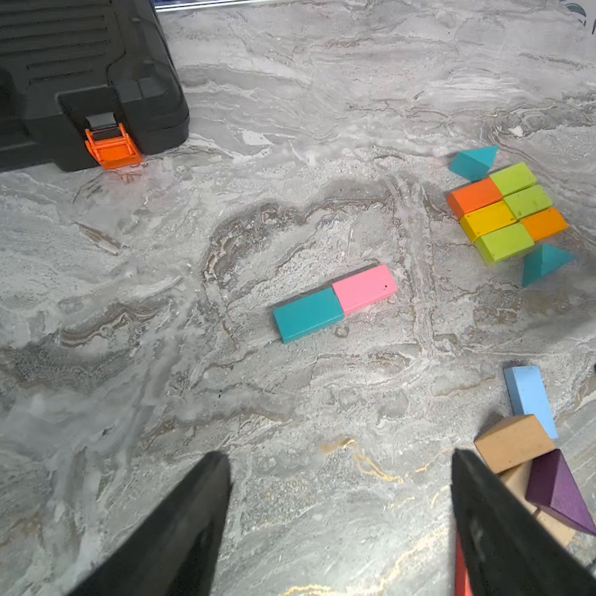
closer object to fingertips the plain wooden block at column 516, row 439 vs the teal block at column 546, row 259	The plain wooden block
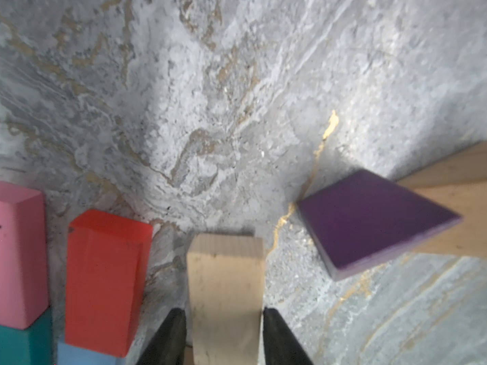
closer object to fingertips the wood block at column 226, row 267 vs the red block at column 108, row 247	The wood block
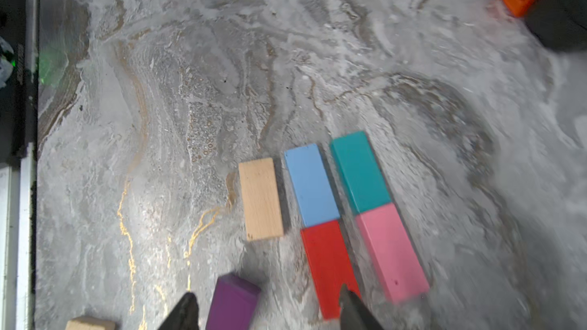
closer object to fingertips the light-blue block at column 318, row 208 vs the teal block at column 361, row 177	The light-blue block
